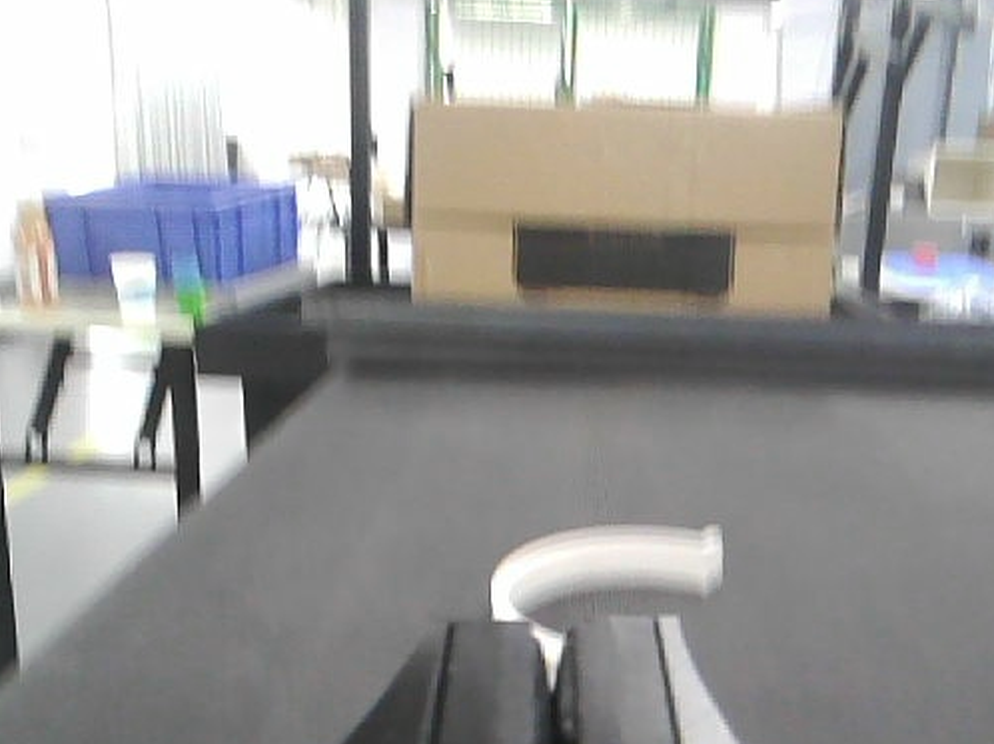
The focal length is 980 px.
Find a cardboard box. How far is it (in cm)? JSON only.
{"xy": [607, 206], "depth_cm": 107.8}
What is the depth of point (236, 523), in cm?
66.3
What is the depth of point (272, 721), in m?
0.43
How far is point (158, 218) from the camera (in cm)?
169.3
